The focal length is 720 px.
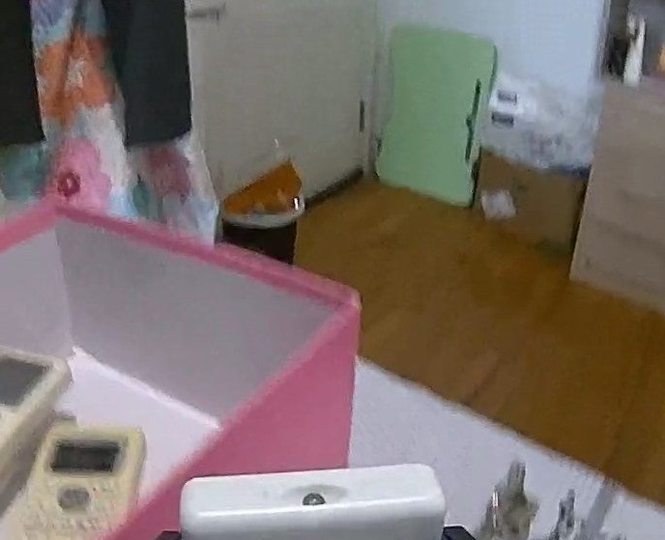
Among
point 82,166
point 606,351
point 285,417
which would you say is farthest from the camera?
point 606,351

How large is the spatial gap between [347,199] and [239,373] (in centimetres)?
210.5

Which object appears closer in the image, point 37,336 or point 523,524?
point 523,524

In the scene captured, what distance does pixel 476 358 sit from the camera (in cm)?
166.6

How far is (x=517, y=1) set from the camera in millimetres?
2086

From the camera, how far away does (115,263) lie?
1.245 feet

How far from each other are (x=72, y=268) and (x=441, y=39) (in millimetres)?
2086

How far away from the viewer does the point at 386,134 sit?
2544mm

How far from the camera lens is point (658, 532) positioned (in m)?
0.328

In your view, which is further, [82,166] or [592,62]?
[592,62]

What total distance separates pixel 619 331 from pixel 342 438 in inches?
64.77

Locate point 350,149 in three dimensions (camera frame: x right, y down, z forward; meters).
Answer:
(0.063, -0.423, 2.493)

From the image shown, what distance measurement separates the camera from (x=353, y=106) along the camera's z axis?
95.60 inches

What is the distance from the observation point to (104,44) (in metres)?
1.097

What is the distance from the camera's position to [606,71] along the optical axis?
1.796 meters

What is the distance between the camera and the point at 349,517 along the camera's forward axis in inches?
4.41

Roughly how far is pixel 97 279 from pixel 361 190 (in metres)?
2.149

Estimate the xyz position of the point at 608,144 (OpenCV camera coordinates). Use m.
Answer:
(0.738, -0.357, 1.828)

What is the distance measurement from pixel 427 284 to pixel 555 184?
508 mm

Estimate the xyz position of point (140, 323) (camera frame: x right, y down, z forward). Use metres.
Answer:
(-0.107, 0.028, 0.391)

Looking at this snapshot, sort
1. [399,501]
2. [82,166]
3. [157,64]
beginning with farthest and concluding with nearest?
[82,166] > [157,64] > [399,501]

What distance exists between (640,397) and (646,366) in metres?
0.137

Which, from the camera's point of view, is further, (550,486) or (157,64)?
(157,64)
